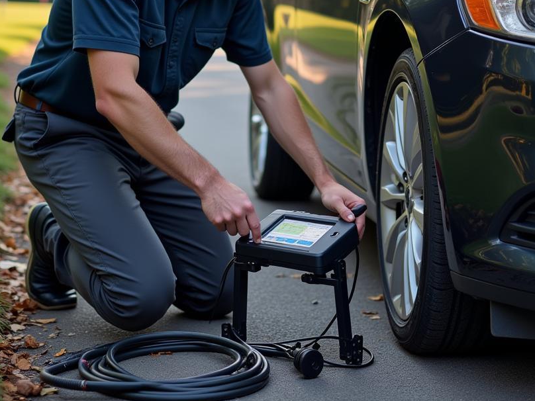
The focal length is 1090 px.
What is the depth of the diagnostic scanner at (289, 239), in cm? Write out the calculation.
Opposite edges: (239, 238), (350, 253)
Actual size ~ 31.8 cm
Size in the image = sqrt((350 - 239)**2 + (253 - 238)**2) = 112 px
Distance = focal length * actual size / size in the image = 1090 * 31.8 / 112 = 309.5 cm
